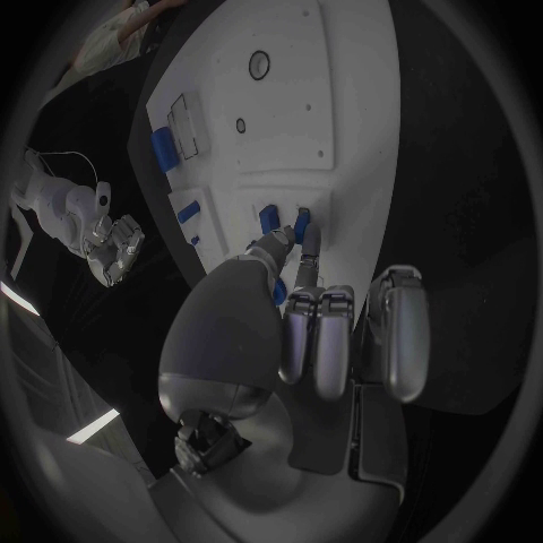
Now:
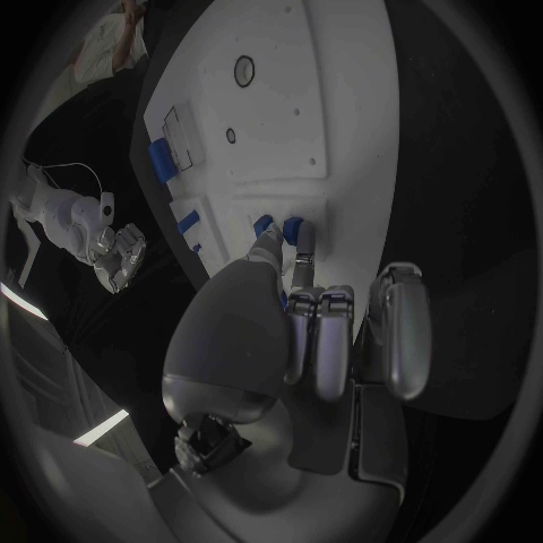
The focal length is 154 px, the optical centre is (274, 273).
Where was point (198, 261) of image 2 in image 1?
[195, 256]
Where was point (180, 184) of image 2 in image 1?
[181, 175]
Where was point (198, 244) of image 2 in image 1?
[196, 237]
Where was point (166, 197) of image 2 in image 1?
[165, 188]
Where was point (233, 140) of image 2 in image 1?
[243, 130]
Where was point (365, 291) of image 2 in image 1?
[365, 281]
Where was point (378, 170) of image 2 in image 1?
[380, 165]
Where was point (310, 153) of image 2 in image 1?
[318, 145]
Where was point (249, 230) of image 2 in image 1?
[252, 220]
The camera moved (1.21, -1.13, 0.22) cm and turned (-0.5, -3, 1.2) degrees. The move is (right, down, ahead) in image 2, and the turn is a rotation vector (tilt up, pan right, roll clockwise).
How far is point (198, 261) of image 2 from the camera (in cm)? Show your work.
In image 1: (195, 256)
Lens distortion: too large to triangulate
Estimated depth ~ 40.9 cm
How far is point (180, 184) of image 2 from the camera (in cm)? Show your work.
In image 1: (181, 175)
Lens distortion: too large to triangulate
Estimated depth ~ 23.3 cm
